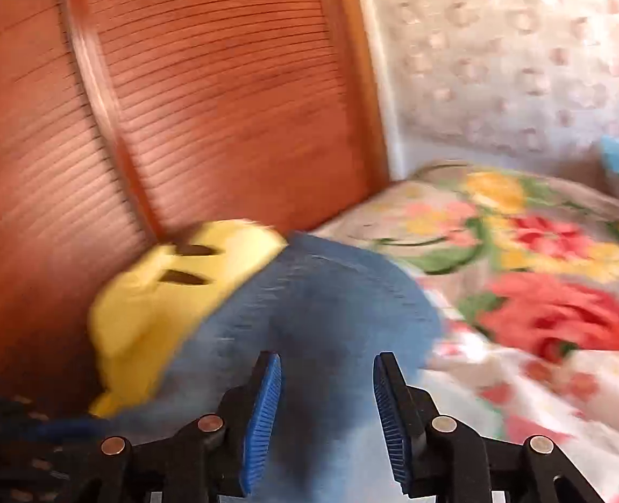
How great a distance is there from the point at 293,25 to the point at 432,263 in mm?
692

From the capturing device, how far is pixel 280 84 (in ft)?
2.451

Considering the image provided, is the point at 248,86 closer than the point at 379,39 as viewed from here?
Yes

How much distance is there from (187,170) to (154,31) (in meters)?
0.309

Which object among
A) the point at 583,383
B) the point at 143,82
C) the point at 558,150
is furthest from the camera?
the point at 558,150

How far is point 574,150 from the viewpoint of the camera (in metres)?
1.181

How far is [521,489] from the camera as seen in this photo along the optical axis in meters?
0.053

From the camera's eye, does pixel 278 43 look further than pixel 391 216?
No

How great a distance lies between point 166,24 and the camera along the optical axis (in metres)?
0.518

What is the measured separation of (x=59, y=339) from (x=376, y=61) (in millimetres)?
1942

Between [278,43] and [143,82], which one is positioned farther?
[278,43]

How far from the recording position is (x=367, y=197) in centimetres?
106.3

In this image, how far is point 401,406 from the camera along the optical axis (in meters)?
0.083

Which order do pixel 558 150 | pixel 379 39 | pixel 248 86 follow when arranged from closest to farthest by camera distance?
pixel 248 86
pixel 558 150
pixel 379 39

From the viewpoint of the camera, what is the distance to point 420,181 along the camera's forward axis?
1.113 m

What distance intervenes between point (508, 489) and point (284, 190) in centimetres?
80.9

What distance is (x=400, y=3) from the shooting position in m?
1.371

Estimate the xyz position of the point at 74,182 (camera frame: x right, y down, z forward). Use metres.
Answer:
(-0.412, -0.132, 0.478)

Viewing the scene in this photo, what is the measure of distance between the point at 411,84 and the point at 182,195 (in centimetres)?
152.5

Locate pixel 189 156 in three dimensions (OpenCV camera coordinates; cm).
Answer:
(-24.3, -19.6, 63.6)

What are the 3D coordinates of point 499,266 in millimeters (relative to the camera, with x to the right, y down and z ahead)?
(436, 25, 685)

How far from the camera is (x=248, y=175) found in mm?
749

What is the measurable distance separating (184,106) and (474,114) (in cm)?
147.0
